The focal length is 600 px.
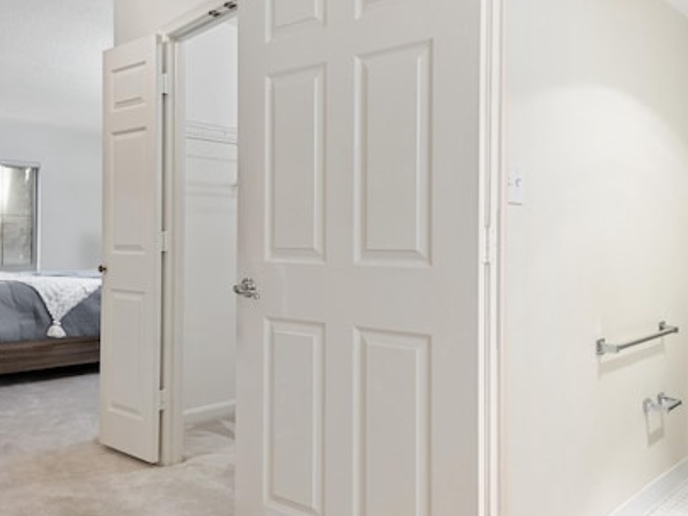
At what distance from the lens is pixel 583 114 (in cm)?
205

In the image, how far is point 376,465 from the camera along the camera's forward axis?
1636 millimetres

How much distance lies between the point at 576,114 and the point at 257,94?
3.49ft

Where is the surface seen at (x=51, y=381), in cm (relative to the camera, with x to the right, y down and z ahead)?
(-220, 92, 458)

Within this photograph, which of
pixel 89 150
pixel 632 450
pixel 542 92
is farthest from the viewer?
pixel 89 150

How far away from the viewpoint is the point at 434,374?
1525 millimetres

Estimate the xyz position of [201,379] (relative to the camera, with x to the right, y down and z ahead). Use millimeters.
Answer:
(-832, 704, 3542)

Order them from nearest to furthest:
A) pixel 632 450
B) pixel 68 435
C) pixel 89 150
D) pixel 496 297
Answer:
pixel 496 297 < pixel 632 450 < pixel 68 435 < pixel 89 150

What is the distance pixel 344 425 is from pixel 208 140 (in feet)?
7.46

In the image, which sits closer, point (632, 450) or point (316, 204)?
point (316, 204)

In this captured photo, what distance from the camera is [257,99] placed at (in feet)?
6.23

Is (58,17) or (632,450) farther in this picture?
(58,17)

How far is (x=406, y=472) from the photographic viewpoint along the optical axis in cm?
158

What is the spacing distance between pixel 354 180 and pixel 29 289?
366cm

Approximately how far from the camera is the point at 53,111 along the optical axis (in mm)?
6249

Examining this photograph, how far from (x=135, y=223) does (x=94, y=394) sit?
1811 mm

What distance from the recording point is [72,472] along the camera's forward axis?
9.08 feet

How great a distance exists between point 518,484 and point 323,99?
1.24 metres

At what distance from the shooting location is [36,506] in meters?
2.40

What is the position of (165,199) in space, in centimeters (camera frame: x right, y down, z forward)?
(-85, -28, 286)

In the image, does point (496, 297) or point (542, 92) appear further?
point (542, 92)

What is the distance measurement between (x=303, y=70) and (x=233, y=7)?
94cm

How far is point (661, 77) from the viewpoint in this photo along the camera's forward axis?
2539 millimetres
